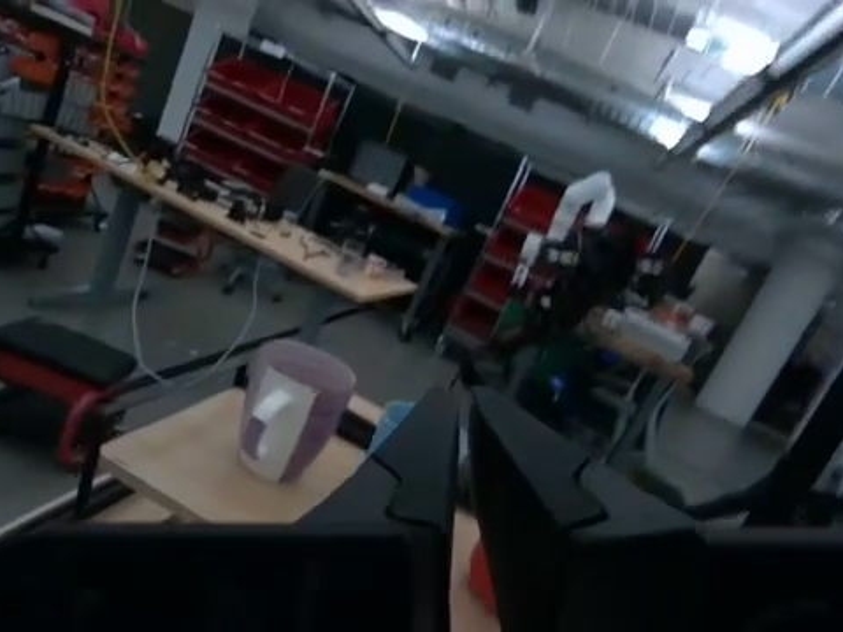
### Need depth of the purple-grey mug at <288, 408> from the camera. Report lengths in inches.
17.7

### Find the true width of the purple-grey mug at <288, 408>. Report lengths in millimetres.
82

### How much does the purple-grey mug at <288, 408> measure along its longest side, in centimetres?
12.2

